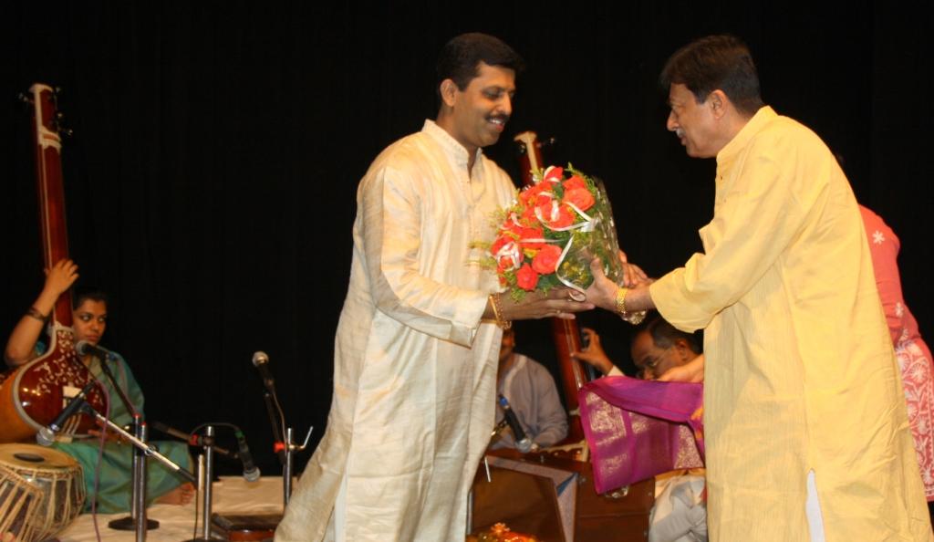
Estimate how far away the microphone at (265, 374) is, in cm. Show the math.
Opposite edges: (258, 350), (269, 393)
True size across the line of sight ≈ 17.8 cm
Size in pixels = √((269 - 258)² + (393 - 350)²) = 44 px
Focal length ≈ 1110 px
Distance = focal length · true size / size in pixels = 1110 · 17.8 / 44 = 449.0 cm
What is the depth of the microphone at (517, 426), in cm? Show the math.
Opposite edges: (498, 394), (532, 450)
True size across the line of sight ≈ 26.9 cm
Size in pixels = √((532 - 498)² + (450 - 394)²) = 66 px
Distance = focal length · true size / size in pixels = 1110 · 26.9 / 66 = 452.4 cm
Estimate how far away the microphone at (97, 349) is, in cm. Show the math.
Opposite edges: (75, 346), (115, 354)
True size across the line of sight ≈ 16.7 cm
Size in pixels = √((115 - 75)² + (354 - 346)²) = 41 px
Distance = focal length · true size / size in pixels = 1110 · 16.7 / 41 = 452.1 cm
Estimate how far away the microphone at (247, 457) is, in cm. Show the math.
Opposite edges: (234, 427), (257, 480)
True size across the line of sight ≈ 23.6 cm
Size in pixels = √((257 - 234)² + (480 - 427)²) = 58 px
Distance = focal length · true size / size in pixels = 1110 · 23.6 / 58 = 451.7 cm
